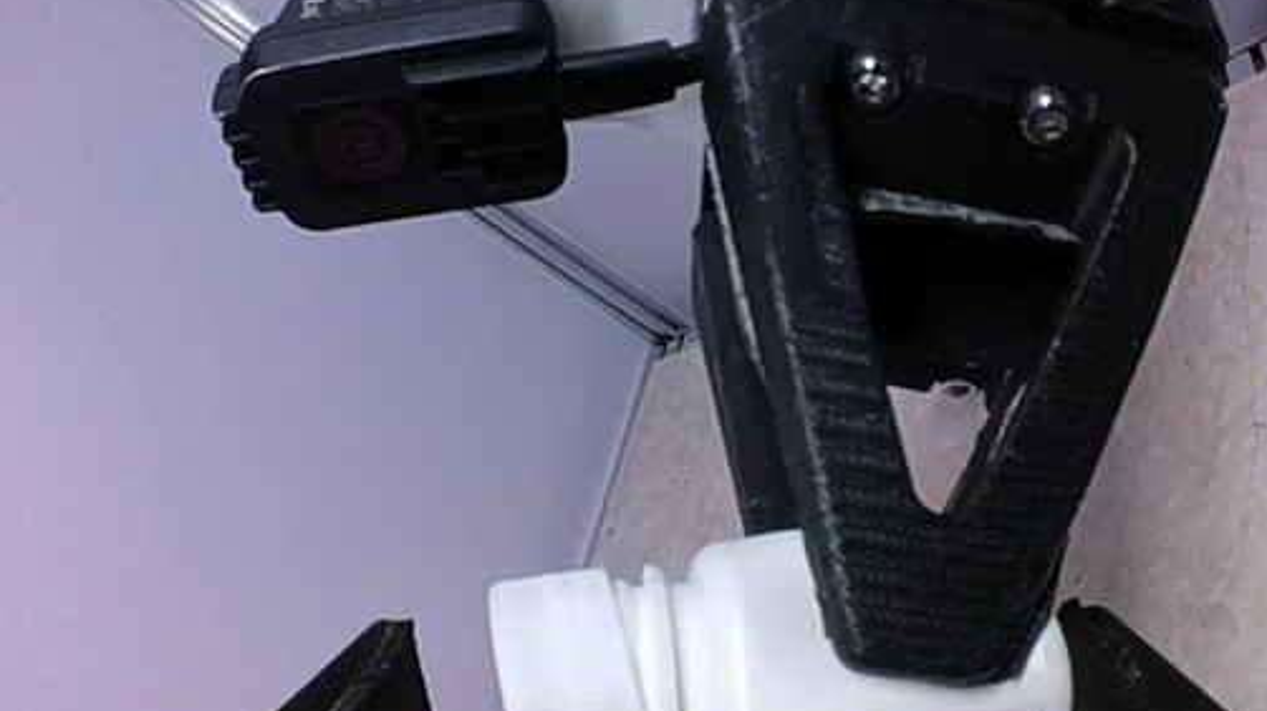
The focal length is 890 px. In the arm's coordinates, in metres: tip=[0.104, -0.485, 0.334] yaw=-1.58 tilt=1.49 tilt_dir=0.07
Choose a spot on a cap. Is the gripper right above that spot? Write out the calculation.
Cap: at (564, 659)
Spot straight below the gripper: (738, 667)
Gap right in the picture ≈ 0.006 m (as if seen from straight overhead; perspective puts the point's pixel left of the landing spot)
Gap up in the picture ≈ -0.013 m
Picture right, in the arm's axes = (cos(yaw), sin(yaw)) = (cos(-1.58), sin(-1.58)) = (-0.009, -1.000)
Picture up, in the arm's axes = (-sin(yaw), cos(yaw)) = (1.000, -0.009)
Move = gap right × picture right + gap up × picture up = 0.006 × (-0.009, -1.000) + (-0.013) × (1.000, -0.009) = (-0.013, -0.006) m
New position = tip + move = (0.104, -0.485) + (-0.013, -0.006) = (0.091, -0.491) m
Distance to move = √((-0.013)² + (-0.006)²) = 0.014 m
Lined up (within 0.02 m)? 0.014 < 0.02, so yes
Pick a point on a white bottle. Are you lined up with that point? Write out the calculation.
White bottle: at (654, 692)
Spot straight below the gripper: (738, 667)
Gap right in the picture ≈ 0.010 m (as if seen from straight overhead; perspective puts the point's pixel left of the landing spot)
Gap up in the picture ≈ -0.015 m
Picture right, in the arm's axes = (cos(yaw), sin(yaw)) = (cos(-1.58), sin(-1.58)) = (-0.009, -1.000)
Picture up, in the arm's axes = (-sin(yaw), cos(yaw)) = (1.000, -0.009)
Move = gap right × picture right + gap up × picture up = 0.010 × (-0.009, -1.000) + (-0.015) × (1.000, -0.009) = (-0.015, -0.010) m
New position = tip + move = (0.104, -0.485) + (-0.015, -0.010) = (0.089, -0.495) m
Distance to move = √((-0.015)² + (-0.010)²) = 0.018 m
Lined up (within 0.02 m)? 0.018 < 0.02, so yes
